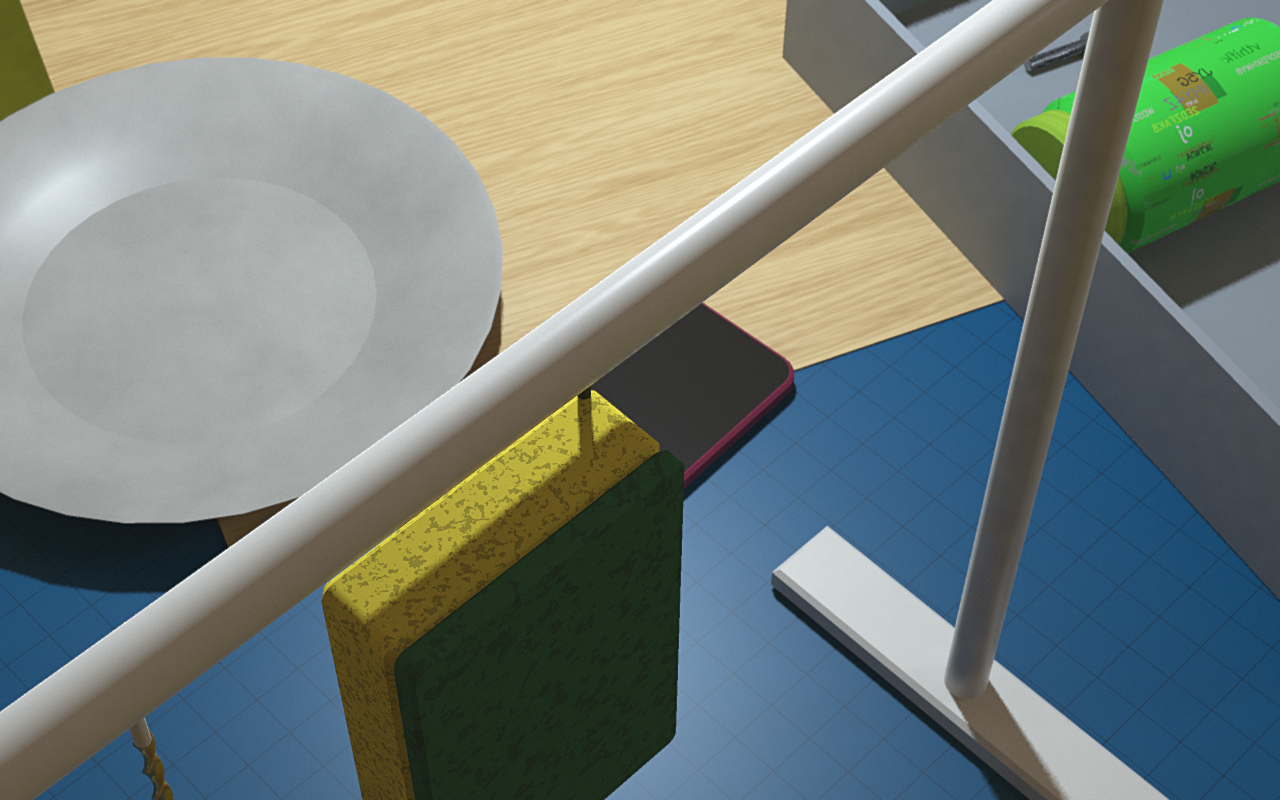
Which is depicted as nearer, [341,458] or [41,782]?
[41,782]

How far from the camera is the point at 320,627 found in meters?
0.790

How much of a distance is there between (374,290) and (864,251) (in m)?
0.205

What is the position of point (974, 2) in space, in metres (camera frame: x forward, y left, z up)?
(0.999, -0.155, 0.184)

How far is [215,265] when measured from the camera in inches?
35.14

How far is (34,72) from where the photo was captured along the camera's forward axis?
7.235 ft

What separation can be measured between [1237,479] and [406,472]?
0.475 meters

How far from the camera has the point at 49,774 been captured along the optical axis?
0.362 meters

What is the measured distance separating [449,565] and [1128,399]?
1.584 ft

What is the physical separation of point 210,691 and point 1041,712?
29.5cm

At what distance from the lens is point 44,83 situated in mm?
2195

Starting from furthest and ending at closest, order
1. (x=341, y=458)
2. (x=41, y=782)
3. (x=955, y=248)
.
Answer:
(x=955, y=248), (x=341, y=458), (x=41, y=782)

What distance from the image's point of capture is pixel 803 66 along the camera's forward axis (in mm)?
965

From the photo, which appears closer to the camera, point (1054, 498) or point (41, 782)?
point (41, 782)

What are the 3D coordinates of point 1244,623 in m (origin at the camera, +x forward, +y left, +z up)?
(0.794, -0.222, -0.082)

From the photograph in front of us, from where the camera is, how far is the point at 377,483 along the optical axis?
0.393m

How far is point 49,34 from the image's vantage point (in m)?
0.985
